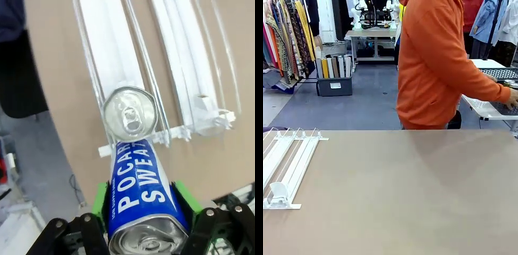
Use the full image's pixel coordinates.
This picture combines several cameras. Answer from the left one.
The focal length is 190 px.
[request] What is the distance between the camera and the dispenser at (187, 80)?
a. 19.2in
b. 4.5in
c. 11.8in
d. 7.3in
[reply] c
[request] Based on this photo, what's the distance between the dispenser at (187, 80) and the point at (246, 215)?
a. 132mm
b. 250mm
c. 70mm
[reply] b
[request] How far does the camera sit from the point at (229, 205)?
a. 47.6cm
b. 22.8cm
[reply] a
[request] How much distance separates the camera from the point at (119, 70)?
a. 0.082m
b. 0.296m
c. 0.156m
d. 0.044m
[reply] b
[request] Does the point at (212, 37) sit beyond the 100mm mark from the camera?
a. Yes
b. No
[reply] a
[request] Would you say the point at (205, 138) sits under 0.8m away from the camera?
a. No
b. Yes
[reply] b
